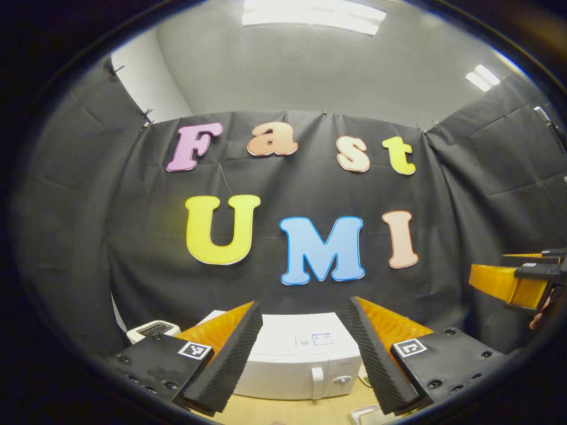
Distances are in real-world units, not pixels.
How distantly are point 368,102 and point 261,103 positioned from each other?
133.9cm

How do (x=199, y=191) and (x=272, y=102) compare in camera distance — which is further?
(x=272, y=102)

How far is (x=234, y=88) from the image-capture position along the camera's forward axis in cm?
178.3

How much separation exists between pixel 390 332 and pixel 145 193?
1.073 m

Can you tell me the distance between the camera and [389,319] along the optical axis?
3.76 inches

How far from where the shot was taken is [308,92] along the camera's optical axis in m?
1.819

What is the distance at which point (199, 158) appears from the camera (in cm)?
87.7

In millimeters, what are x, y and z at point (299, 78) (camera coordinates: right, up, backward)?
(128, 1736, -1634)

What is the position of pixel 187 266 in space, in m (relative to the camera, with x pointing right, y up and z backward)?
(-0.413, -0.255, -0.700)

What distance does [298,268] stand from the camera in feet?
2.426

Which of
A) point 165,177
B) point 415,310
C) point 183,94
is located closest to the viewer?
point 415,310

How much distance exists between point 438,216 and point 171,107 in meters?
2.729

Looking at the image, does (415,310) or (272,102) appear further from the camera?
(272,102)

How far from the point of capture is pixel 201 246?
2.401 ft

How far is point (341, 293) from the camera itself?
27.69 inches

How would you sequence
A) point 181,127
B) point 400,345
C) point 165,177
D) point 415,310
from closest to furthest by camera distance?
point 400,345 → point 415,310 → point 165,177 → point 181,127

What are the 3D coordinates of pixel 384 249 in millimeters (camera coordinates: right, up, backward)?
(460, -191, -758)

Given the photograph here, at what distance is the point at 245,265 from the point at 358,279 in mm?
482

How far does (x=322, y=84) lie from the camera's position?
166.2cm

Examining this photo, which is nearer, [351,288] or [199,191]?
[351,288]

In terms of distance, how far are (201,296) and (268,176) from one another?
26.34 inches

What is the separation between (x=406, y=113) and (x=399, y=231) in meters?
2.174

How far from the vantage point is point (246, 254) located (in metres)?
0.742
